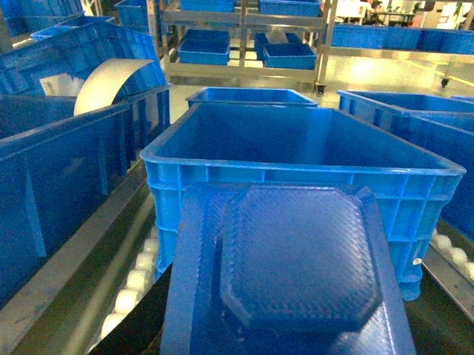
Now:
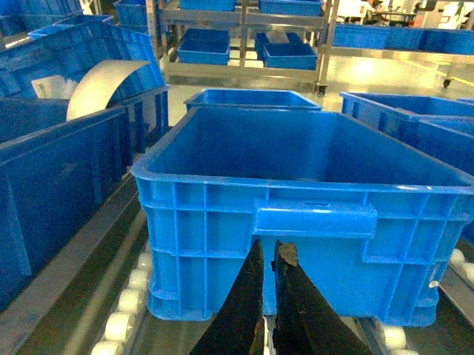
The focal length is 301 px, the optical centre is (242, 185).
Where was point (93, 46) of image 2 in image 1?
[99, 46]
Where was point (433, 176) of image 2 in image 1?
[417, 162]
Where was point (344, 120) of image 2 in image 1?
[338, 116]
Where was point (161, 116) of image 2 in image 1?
[163, 114]
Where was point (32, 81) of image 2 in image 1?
[41, 79]
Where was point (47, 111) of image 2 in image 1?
[55, 107]
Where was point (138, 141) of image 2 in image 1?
[141, 137]
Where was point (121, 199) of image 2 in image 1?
[126, 190]
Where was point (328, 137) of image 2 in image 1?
[324, 132]
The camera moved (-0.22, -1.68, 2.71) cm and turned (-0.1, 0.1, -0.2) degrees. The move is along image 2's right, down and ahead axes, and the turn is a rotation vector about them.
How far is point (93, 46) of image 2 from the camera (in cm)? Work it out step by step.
Match in image 1: (99, 46)
Lens distortion: small
Without the rotation = (99, 46) rotated by (0.1, -0.1, 0.2) degrees = (99, 45)
Shift in x = 99 - 93 = 6 px, too small to triangulate
Depth by eye ≈ 60.7 cm
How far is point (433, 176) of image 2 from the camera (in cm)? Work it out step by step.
Match in image 1: (417, 162)
Lens distortion: small
Without the rotation = (417, 162) rotated by (0.1, -0.1, 0.2) degrees = (416, 162)
Shift in x = 416 - 433 = -17 px
Pixels from centre = 416 - 242 = 174 px
Depth = (focal length * move right - pixels from centre * move ahead) / shift = (301 * (-0.22) - 174 * 2.71) / (-17) = (-66.22 - 471.54) / (-17) = -537.76 / (-17) = 31.6 cm
